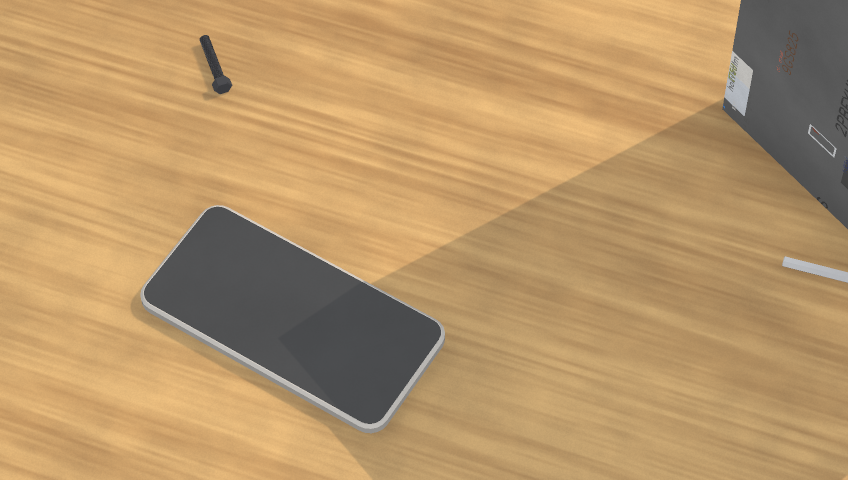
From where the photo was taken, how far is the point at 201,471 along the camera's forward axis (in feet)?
3.76

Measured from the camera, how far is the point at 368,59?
4.206 ft

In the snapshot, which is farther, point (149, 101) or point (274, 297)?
point (149, 101)

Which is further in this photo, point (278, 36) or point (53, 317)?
point (278, 36)

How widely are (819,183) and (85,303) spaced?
15.64 inches

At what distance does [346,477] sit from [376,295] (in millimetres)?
103

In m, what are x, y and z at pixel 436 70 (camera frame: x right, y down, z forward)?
(0.007, -0.096, 1.277)

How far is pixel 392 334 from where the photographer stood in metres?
1.18

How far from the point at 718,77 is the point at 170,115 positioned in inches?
12.12

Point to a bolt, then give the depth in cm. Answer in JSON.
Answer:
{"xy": [215, 67], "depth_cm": 127.1}

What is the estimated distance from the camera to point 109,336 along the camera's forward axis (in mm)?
1189

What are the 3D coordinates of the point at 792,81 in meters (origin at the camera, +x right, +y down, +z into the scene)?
(0.192, -0.083, 1.179)

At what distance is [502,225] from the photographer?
1.22 metres

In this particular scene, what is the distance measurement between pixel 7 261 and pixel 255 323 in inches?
5.62

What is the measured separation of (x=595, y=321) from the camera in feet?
3.90

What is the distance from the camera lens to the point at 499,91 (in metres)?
1.27

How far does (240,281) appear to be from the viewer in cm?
119.6

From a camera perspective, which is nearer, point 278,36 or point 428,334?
point 428,334
